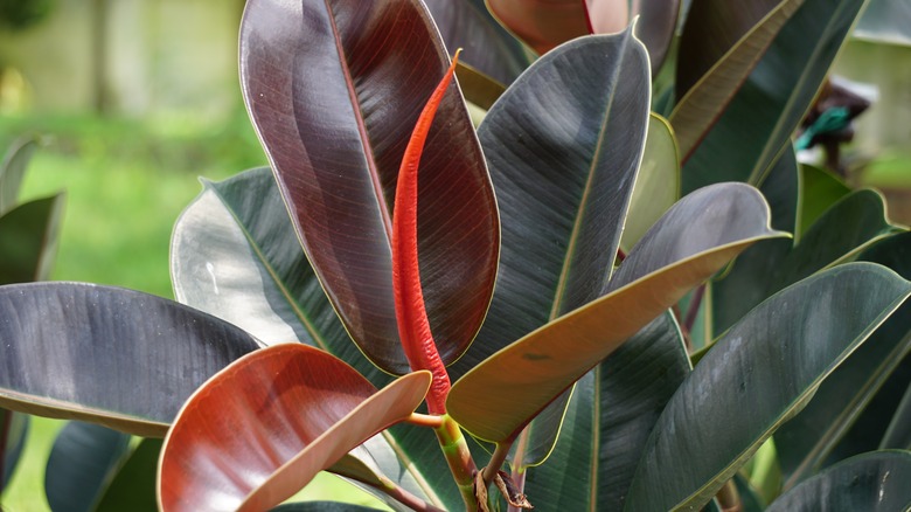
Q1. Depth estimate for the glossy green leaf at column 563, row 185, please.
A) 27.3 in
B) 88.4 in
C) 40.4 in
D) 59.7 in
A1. A

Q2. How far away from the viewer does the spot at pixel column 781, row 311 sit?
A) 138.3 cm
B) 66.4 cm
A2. B

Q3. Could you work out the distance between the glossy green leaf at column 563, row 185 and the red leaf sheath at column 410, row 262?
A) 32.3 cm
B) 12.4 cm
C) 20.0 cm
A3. B

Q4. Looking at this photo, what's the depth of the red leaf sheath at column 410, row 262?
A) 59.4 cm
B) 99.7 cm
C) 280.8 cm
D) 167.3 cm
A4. A

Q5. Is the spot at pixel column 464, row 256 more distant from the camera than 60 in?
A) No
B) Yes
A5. A

